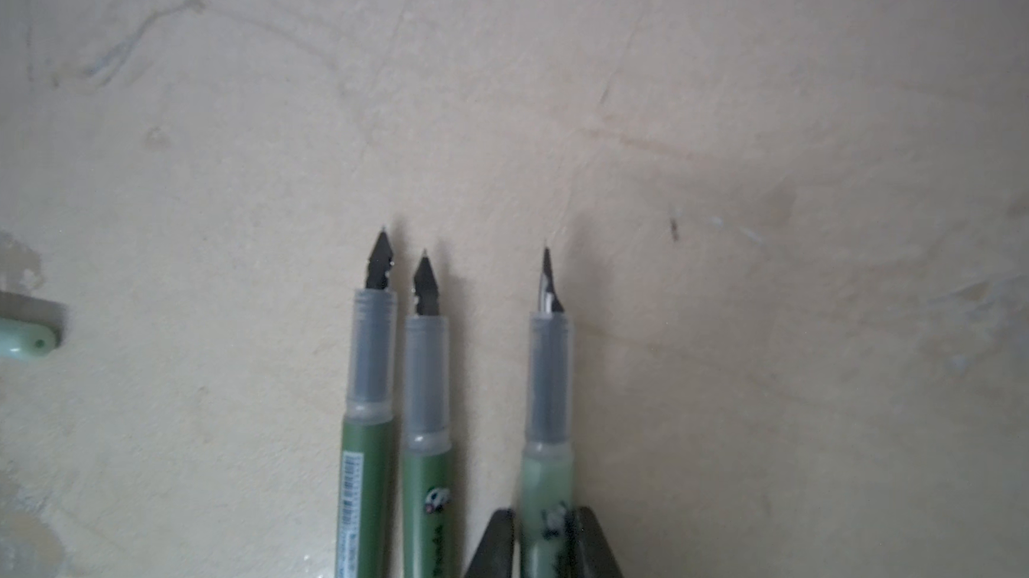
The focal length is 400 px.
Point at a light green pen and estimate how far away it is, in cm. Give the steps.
Pixel: (546, 461)
Edges: (523, 458), (572, 459)
Apparent span = sqrt((572 - 523)^2 + (459 - 458)^2) = 49 px
Actual span ≈ 1.1 cm
Distance from the camera = focal length * actual span / apparent span = 400 * 1.1 / 49 = 9.0 cm
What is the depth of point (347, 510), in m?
0.10
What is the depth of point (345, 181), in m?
0.11
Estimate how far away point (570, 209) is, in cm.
10.1
